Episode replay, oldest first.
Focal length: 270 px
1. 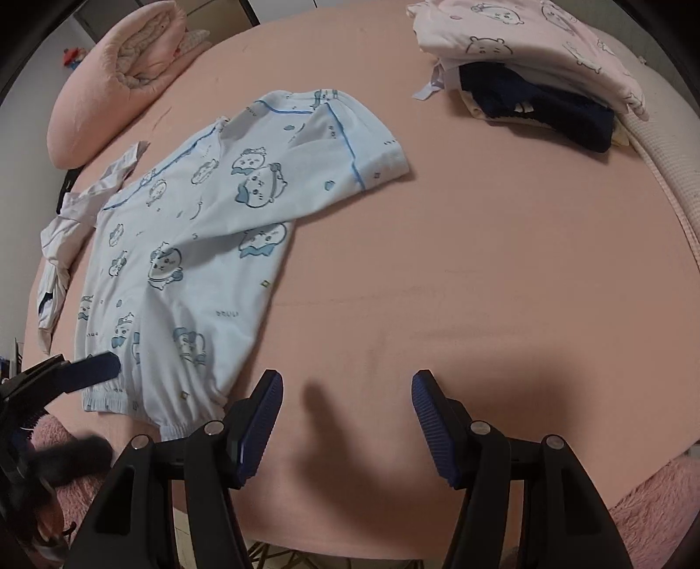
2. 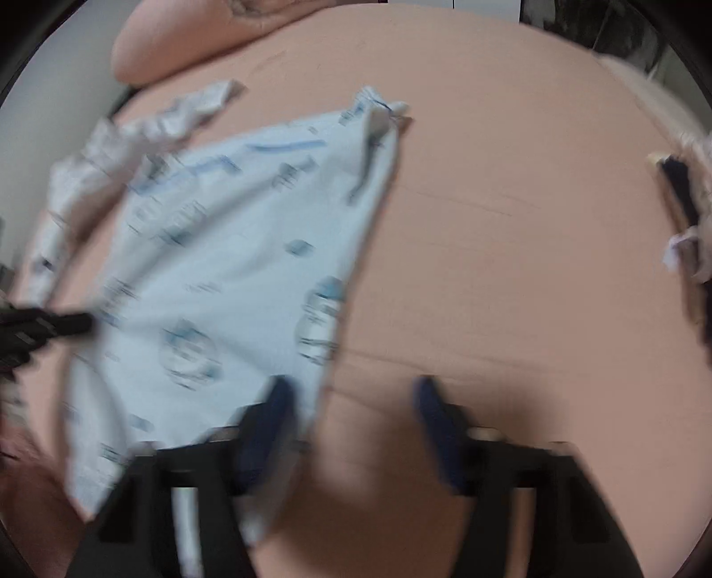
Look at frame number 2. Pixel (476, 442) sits 0.07 metres from the camera.
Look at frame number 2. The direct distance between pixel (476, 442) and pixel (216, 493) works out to 0.08 metres.
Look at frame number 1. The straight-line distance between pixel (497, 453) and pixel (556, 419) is 0.09 metres.
